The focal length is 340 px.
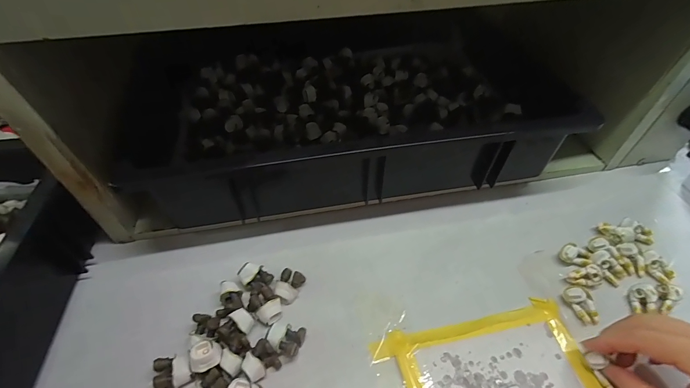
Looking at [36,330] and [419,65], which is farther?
[419,65]

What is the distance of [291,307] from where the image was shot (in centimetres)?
31.0

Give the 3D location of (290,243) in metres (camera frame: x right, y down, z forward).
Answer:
(-0.056, 0.051, 0.353)

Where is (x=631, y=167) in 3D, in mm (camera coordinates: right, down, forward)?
(354, -33, 422)

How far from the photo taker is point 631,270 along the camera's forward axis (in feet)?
1.088

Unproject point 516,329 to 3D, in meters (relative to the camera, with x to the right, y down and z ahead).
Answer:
(0.148, 0.117, 0.295)

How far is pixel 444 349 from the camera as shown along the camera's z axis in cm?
28.5

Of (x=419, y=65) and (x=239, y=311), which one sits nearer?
(x=239, y=311)

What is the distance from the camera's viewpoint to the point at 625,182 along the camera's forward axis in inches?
16.03

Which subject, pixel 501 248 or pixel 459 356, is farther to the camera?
pixel 501 248

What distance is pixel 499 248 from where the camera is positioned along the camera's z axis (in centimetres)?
35.3

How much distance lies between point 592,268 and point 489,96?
23.6 cm

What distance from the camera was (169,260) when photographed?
347 mm

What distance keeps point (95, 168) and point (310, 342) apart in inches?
9.32

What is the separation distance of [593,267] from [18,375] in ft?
1.584

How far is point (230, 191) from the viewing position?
1.065 ft

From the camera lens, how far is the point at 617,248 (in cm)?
34.0

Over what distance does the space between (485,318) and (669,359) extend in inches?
4.68

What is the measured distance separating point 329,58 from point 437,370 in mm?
420

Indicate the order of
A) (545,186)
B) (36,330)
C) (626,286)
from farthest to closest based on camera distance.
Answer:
(545,186)
(626,286)
(36,330)

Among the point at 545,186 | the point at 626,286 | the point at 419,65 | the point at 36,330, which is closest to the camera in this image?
the point at 36,330

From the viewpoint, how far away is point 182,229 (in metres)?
0.355

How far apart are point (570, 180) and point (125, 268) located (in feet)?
1.641
